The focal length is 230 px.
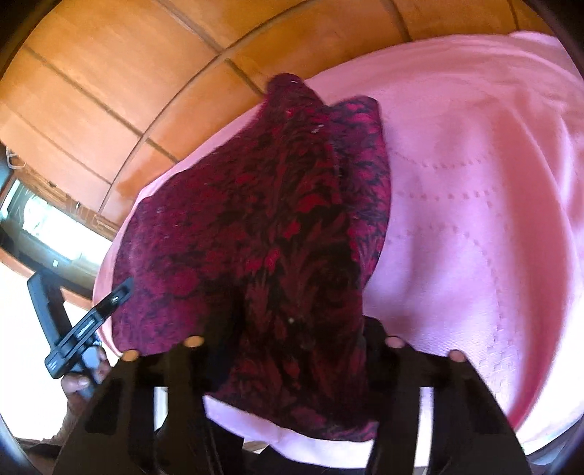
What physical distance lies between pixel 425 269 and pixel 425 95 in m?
0.196

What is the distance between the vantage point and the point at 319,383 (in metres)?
0.071

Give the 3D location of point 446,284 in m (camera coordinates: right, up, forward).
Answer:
(0.085, -0.021, 0.097)

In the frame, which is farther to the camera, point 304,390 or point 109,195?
point 109,195

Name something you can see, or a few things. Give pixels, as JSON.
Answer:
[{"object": "bright window", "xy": [43, 219]}, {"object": "garment", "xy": [274, 219]}, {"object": "pink cover", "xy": [474, 219]}]

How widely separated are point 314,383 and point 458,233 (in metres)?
0.111

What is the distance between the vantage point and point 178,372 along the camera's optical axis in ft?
0.188

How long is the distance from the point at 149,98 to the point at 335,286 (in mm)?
692

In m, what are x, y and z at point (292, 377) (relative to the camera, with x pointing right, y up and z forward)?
(0.001, -0.053, 0.078)

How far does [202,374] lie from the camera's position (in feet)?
0.216

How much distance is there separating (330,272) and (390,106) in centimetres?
21.3

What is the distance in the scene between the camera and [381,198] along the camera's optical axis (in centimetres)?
12.1

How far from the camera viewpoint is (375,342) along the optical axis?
74mm

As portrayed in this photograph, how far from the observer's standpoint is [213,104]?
1.619 ft

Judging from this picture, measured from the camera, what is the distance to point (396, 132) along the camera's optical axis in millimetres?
166

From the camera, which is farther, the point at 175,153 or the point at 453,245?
the point at 175,153

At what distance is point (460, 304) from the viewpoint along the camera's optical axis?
0.088 meters
